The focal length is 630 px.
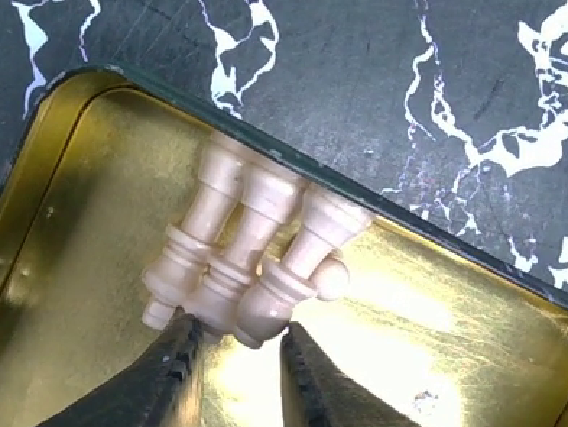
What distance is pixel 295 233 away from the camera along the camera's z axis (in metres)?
0.155

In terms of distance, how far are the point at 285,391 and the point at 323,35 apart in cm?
10.2

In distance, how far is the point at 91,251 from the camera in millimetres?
171

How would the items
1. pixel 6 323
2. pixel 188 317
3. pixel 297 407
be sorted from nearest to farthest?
pixel 297 407
pixel 188 317
pixel 6 323

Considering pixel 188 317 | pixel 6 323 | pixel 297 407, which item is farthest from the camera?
pixel 6 323

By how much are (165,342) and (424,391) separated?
0.326 feet

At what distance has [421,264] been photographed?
0.605 feet

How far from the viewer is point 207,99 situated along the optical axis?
17.5 centimetres

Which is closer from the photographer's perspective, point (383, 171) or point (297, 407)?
point (297, 407)

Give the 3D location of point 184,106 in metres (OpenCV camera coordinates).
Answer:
(-0.023, -0.024, 0.142)

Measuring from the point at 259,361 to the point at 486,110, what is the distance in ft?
0.322

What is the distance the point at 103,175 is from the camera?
169 millimetres

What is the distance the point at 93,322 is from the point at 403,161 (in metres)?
0.100

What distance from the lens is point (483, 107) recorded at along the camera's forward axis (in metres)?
0.186

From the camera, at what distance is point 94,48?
16.9cm

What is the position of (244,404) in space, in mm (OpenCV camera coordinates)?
(-12, 57, 182)

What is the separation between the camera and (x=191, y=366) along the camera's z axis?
0.378ft

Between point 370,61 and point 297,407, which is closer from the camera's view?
point 297,407

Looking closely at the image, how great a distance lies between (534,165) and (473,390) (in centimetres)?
7.0

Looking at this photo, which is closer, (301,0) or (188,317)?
(188,317)

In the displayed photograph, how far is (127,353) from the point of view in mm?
176

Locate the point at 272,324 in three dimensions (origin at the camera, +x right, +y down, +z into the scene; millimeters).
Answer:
(-3, 26, 147)
